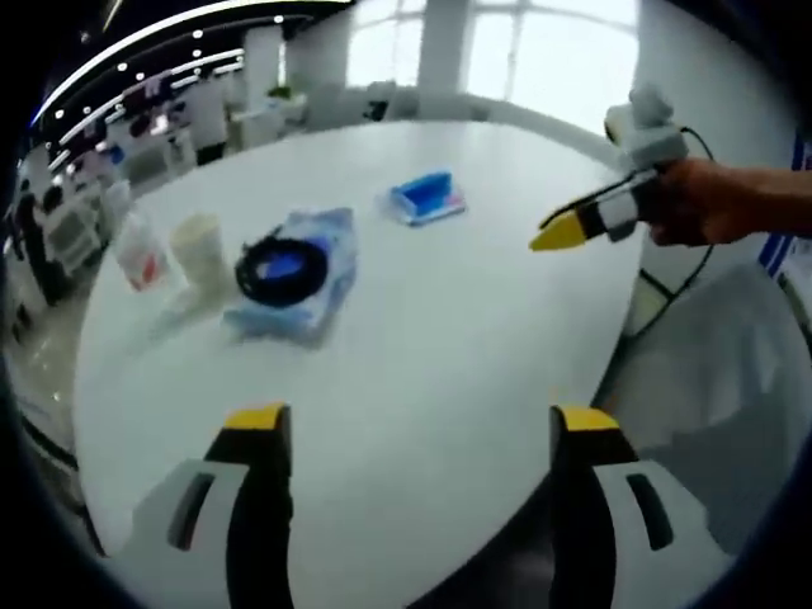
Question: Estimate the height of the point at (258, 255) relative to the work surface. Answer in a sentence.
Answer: Its height is 2.1 cm.

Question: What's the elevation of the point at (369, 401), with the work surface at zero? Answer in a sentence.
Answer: It's 0.0 cm up.

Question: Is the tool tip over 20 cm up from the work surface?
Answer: nope

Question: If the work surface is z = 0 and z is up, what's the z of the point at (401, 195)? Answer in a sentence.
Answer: Its height is 3.3 cm.

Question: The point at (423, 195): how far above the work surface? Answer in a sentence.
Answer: It's 2.2 cm up.

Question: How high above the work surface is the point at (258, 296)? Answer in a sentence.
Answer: Its height is 1.6 cm.

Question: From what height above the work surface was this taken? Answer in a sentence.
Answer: The camera is at 20.3 cm.

